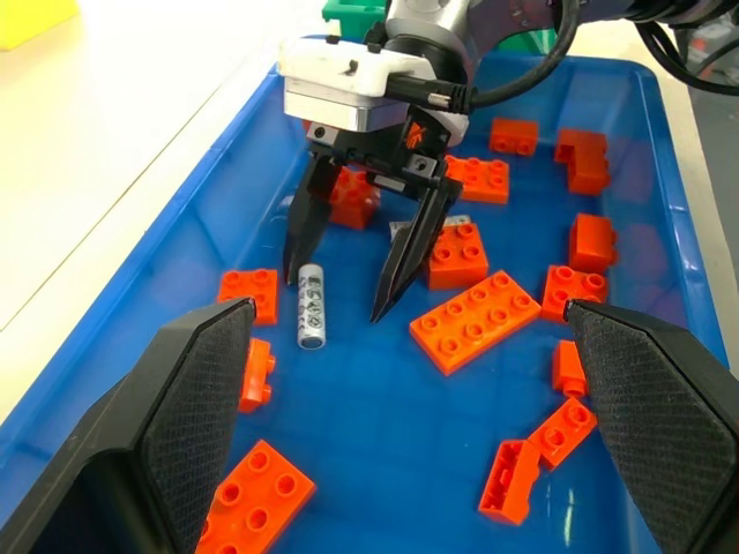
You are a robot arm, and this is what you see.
Let me know the depth of the white cylindrical battery at (312, 306).
A. 1022 mm B. 482 mm C. 227 mm
C.
Does the orange brick at (489, 312) fit in 20 mm of space side to side?
A. No B. Yes
A.
distance the orange brick at (489, 312) and the white cylindrical battery at (312, 306)
A. 222 mm B. 139 mm C. 87 mm D. 355 mm
C.
What's the distance to the orange brick at (489, 312) from the camera position?
A. 53 mm B. 224 mm C. 109 mm
B.
